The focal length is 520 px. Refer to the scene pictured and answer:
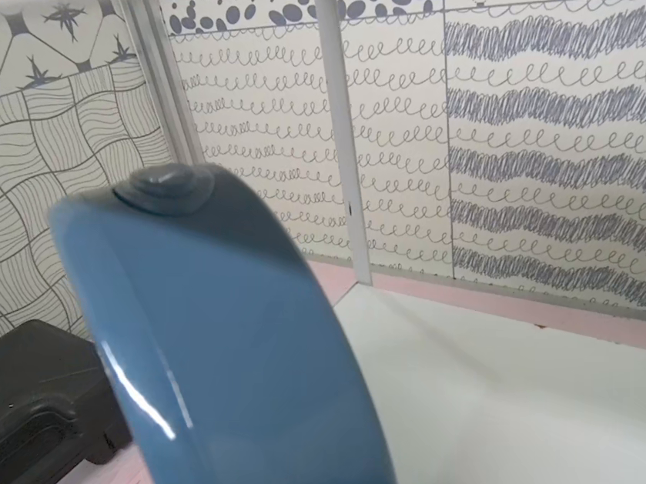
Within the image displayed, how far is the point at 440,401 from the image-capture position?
0.707ft

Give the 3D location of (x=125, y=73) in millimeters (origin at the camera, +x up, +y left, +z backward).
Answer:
(193, 246, -701)

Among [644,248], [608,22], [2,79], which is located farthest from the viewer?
[2,79]

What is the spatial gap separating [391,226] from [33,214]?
41.1 centimetres

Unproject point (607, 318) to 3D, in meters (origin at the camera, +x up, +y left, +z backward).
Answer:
(-0.070, -0.274, -0.475)

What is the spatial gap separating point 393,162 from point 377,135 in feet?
0.108

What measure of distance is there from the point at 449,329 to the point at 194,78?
568 millimetres

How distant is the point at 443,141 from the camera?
0.558m

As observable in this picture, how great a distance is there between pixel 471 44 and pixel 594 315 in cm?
26.9

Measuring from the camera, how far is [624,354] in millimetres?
219

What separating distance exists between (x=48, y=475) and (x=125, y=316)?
391 mm

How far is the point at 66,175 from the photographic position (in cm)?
64.2

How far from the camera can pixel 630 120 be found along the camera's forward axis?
1.477 feet

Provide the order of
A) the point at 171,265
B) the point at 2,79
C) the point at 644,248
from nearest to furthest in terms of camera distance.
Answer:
the point at 171,265 < the point at 644,248 < the point at 2,79

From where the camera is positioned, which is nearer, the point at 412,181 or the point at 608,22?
the point at 608,22

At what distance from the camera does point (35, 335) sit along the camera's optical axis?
1.708ft

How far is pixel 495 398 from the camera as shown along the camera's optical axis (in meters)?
0.211

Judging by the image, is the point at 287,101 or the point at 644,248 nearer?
the point at 644,248

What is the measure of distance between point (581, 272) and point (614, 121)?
0.485ft

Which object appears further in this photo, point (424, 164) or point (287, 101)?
point (287, 101)

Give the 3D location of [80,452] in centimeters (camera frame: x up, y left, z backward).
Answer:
(-16.0, 19.5, -41.6)

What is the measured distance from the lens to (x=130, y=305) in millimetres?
88

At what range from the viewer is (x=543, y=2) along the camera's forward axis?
0.456 meters
